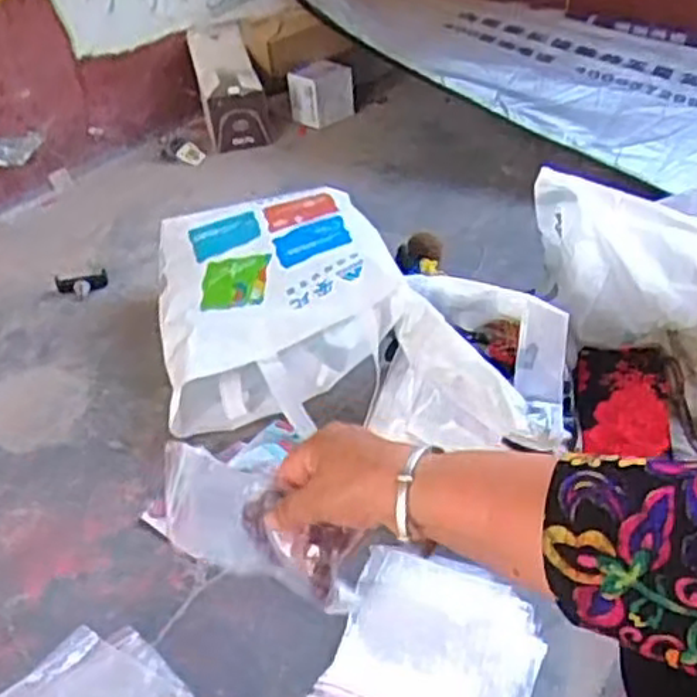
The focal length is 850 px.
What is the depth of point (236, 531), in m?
0.55
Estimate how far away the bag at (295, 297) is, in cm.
105.9
